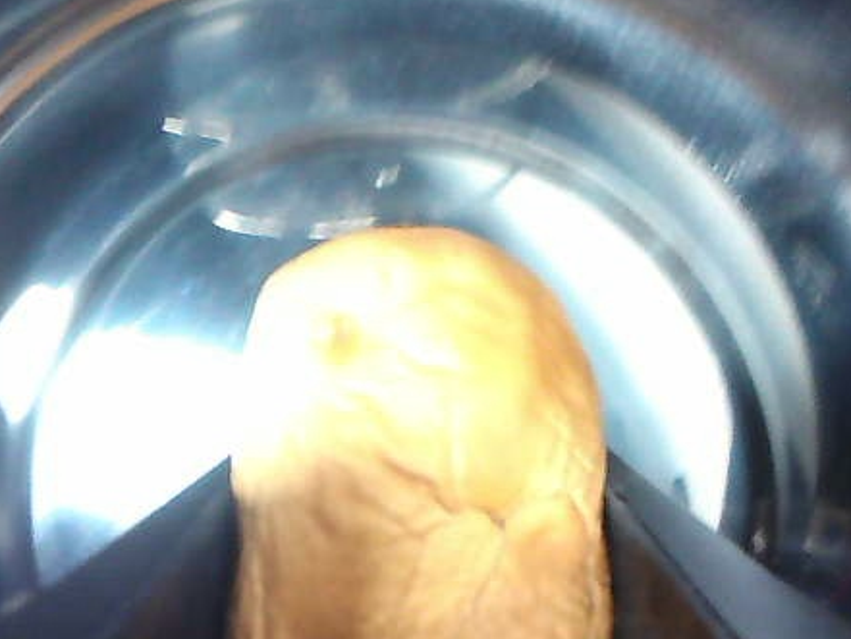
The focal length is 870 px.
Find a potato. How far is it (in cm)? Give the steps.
Pixel: (417, 483)
Edge pixels: (232, 480), (604, 480)
Span in the image = 604 − 232 = 372 px
Real span ≈ 4.4 cm
Distance from the camera = focal length × real span / span in the image = 870 × 4.4 / 372 = 10.3 cm
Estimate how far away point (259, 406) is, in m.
0.103
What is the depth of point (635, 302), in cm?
15.2
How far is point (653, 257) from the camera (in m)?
0.151
